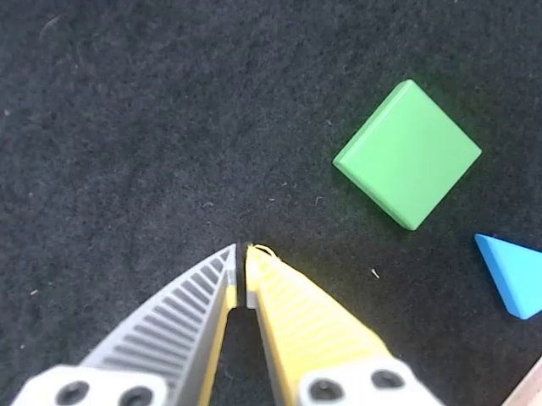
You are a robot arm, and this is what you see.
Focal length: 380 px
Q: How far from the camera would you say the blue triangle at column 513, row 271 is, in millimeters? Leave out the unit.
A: 134
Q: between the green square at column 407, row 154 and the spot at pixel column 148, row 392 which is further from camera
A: green square at column 407, row 154
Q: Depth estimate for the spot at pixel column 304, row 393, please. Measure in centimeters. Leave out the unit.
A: 7.0
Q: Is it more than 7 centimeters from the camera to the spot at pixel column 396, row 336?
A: Yes.
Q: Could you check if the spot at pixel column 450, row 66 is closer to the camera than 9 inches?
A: Yes.
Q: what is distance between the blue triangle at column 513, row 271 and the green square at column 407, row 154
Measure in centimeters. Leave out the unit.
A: 5.8
